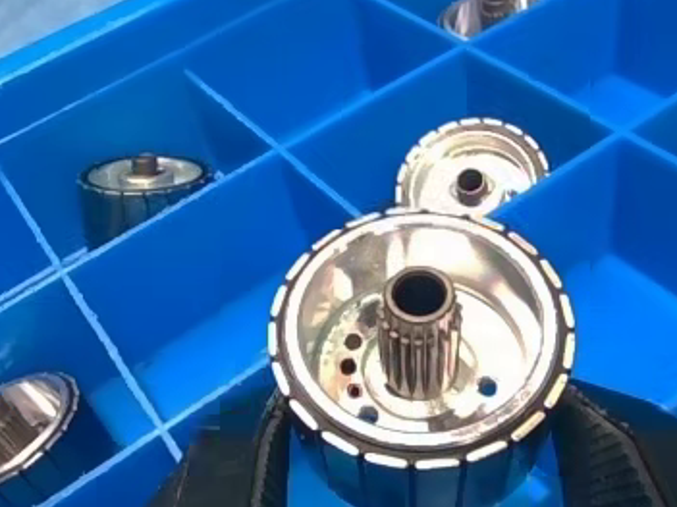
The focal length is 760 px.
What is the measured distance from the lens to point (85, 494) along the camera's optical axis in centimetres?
12.8

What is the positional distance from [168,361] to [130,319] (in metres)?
0.016

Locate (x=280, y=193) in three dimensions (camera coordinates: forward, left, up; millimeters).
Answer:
(186, 14, 14)

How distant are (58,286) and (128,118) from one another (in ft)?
0.192

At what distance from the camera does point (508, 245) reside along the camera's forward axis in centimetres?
10.3

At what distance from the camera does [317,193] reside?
0.586 feet

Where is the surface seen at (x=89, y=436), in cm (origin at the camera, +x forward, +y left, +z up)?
(15.7, 5.2, -3.8)

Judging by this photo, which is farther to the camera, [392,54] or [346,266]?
[392,54]

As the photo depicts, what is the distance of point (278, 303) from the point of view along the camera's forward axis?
0.098 meters

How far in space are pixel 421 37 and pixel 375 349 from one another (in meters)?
0.137

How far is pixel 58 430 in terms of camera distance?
15.0cm

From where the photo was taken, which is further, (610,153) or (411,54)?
(411,54)

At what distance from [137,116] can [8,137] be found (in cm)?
3.3

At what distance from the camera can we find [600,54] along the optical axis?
226 mm

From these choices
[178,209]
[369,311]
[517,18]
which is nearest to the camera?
[369,311]

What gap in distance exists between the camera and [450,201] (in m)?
0.180

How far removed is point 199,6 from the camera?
0.202 metres
